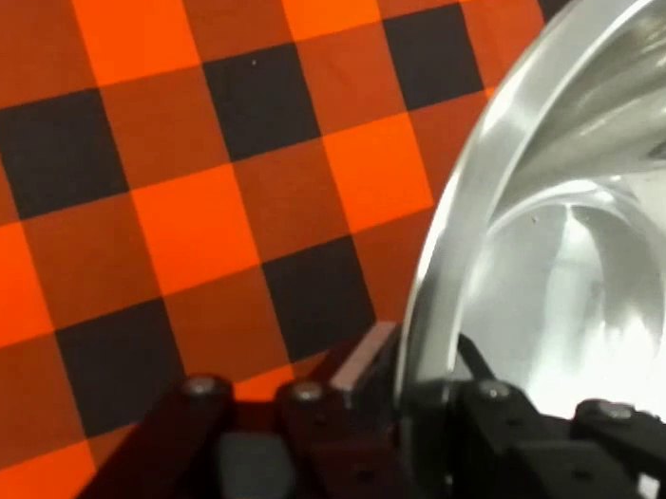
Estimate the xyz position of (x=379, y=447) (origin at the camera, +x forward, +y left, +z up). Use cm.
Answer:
(10.4, -0.7, -3.0)

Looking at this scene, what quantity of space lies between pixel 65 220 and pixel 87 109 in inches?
1.63

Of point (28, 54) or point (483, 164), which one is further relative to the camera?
point (28, 54)

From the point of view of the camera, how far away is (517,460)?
107mm

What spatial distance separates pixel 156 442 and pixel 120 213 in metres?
0.154

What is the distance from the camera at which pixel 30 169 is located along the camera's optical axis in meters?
0.237

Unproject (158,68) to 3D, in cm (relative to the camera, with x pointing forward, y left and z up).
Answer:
(25.8, 6.5, 6.8)

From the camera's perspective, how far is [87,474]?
23.2 cm

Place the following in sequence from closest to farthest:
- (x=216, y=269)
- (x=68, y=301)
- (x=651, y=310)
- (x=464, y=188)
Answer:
(x=464, y=188) < (x=651, y=310) < (x=68, y=301) < (x=216, y=269)

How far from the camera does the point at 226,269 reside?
0.849ft

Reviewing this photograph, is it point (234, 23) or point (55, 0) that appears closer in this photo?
point (55, 0)

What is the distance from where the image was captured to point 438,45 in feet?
0.998

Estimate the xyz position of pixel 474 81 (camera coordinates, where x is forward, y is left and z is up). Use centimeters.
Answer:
(30.9, -6.0, 7.2)

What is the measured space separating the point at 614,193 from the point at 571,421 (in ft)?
0.302

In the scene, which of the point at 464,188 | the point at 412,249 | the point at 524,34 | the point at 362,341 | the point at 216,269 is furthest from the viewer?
the point at 524,34

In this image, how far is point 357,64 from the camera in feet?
0.949

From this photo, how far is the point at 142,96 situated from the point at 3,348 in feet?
0.340

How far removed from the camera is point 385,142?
0.289m

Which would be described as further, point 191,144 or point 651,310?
point 191,144

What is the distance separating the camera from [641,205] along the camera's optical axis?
0.664ft

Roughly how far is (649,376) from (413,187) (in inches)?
4.68

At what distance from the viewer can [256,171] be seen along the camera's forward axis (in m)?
0.268

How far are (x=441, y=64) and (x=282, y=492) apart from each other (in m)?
0.231
